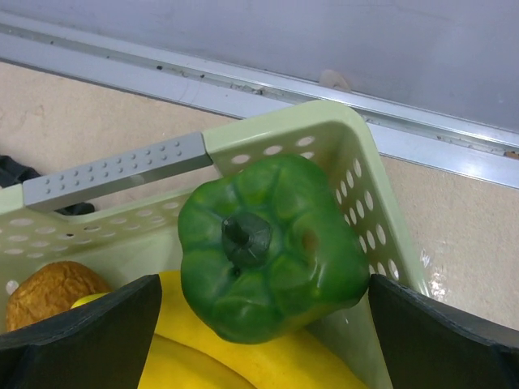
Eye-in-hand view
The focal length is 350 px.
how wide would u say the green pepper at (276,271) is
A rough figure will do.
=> 7 cm
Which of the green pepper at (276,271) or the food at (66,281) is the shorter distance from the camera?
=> The green pepper
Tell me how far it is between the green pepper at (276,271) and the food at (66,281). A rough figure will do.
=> 13 cm
